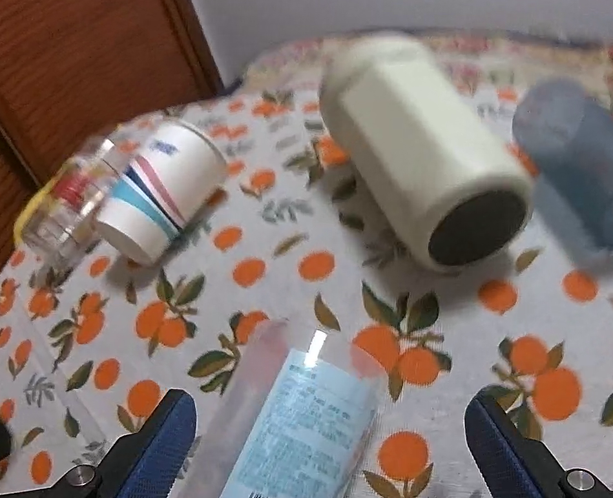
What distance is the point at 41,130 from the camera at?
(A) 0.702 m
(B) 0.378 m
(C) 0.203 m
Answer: A
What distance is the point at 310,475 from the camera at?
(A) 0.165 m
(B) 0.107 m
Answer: B
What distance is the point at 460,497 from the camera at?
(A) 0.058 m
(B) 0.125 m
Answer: B
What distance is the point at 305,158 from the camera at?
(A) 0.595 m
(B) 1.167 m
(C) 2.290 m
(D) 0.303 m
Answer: D
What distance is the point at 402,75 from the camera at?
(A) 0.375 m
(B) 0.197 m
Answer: B
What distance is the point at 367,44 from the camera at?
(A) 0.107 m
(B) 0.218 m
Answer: B
